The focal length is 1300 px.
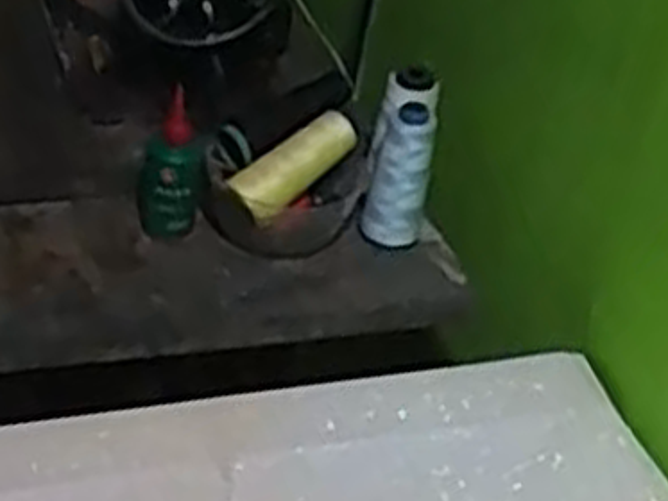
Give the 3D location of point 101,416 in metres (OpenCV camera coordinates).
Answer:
(-0.148, 0.105, 0.815)

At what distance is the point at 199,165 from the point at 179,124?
1.44 inches

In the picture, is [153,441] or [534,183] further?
[534,183]

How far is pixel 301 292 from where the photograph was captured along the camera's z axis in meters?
0.980

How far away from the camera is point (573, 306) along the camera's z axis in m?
0.958

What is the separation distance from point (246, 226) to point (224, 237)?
0.061ft

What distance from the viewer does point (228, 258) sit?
999mm

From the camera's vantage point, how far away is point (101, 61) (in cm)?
113.7

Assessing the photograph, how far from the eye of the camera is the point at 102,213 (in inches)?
40.08

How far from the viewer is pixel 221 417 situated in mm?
838

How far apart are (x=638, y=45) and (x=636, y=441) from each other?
0.875 ft

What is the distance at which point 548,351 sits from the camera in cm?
94.2

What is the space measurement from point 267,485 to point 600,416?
23.9cm

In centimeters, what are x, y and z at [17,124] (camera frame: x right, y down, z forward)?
(-27.5, -11.0, 112.2)

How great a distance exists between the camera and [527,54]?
3.416ft

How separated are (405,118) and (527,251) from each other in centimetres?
13.6

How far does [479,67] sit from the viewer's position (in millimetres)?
1072

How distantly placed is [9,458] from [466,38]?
541 mm

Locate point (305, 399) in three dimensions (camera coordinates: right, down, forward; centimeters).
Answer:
(-1.9, 10.0, 86.6)
